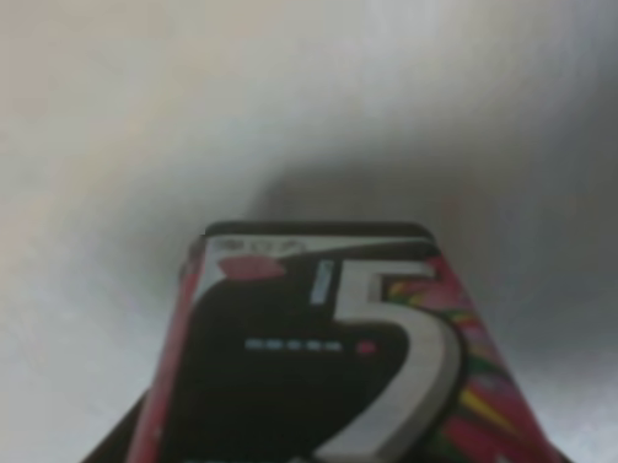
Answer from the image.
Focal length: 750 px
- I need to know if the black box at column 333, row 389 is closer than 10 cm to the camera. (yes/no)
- yes
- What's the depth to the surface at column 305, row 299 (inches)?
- roughly 3.9 in
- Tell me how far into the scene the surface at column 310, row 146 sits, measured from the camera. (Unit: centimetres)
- roughly 12.1 cm
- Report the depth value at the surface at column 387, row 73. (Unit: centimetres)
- roughly 12.0 cm
